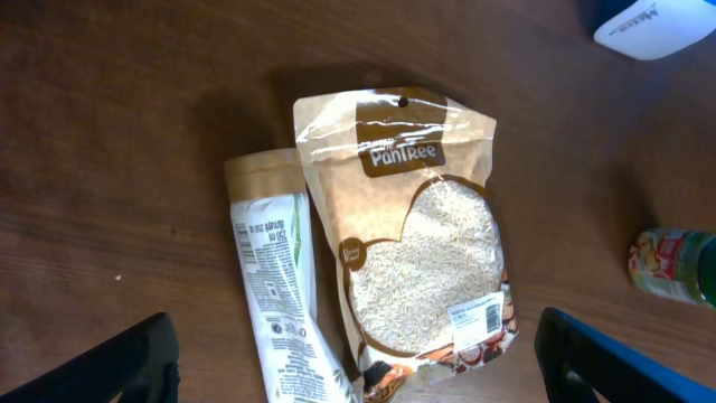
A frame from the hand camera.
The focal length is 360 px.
**Question:** What is the remaining forward travel for the fingers to reach the green-lidded jar located at column 672, row 253 in cm? Round it. Leave out the unit.
**Answer:** 20

**Question:** Tell me how much farther the gripper must advance to line up with the PanTree rice pouch located at column 394, row 144. In cm, please. Round it. Leave out the unit.
**Answer:** 19

**Question:** Is my end effector aligned on the PanTree rice pouch located at column 394, row 144 inside 5 centimetres?
**Answer:** Yep.

**Question:** Does the end effector need a leftward or rightward shift to align with the green-lidded jar located at column 672, row 253?
**Answer:** right

